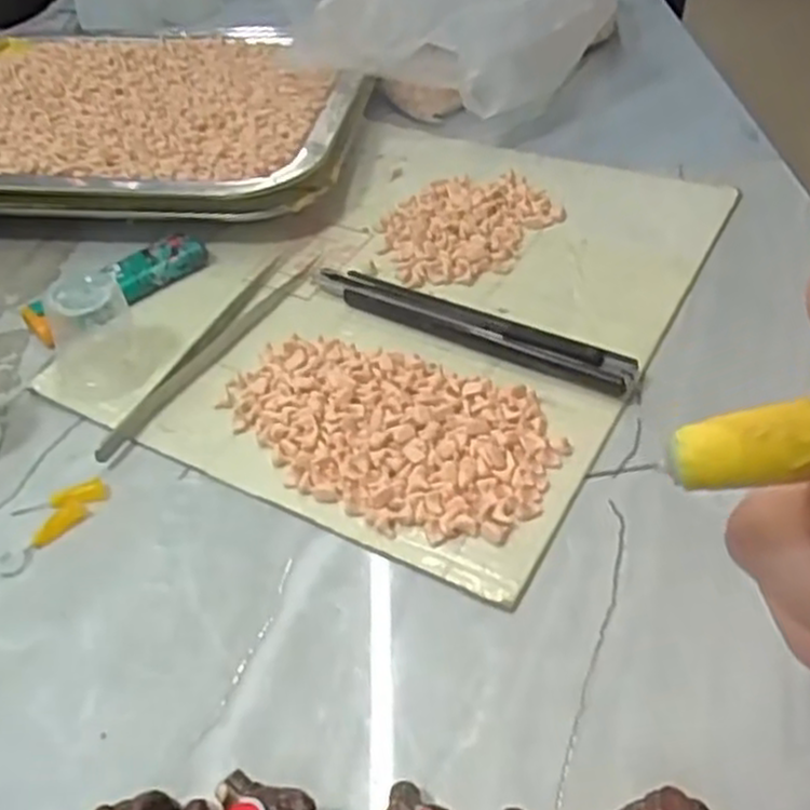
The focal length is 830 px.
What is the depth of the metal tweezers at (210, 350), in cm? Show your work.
Edges: (95, 459), (316, 256)
Physical span parallel to the image plane ≈ 11.3 cm
Apparent span = √((316 − 95)² + (459 − 256)²) = 300 px
Distance = focal length × physical span ÷ apparent span = 830 × 11.3 ÷ 300 = 31.3 cm
